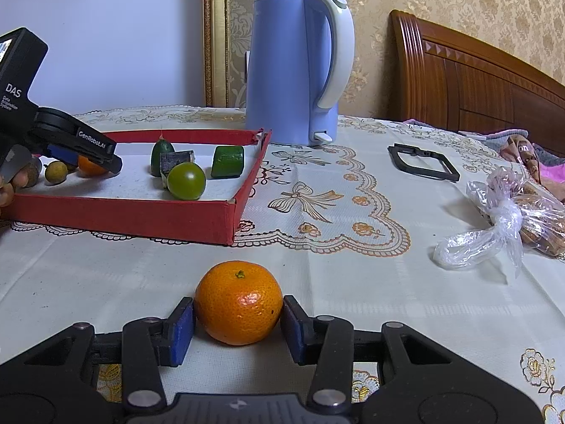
- When painting this scene from back to front, would the green cut fruit near (227, 159) be painted after the orange near (237, 298)?
= no
- If this photo were rotated 90 degrees counterclockwise, would the wooden headboard near (455, 83) end up nearer the bottom or top?
= top
- Which is less likely to get stuck when fed through a small hole, the blue electric kettle or the green cut fruit near (227, 159)?
= the green cut fruit
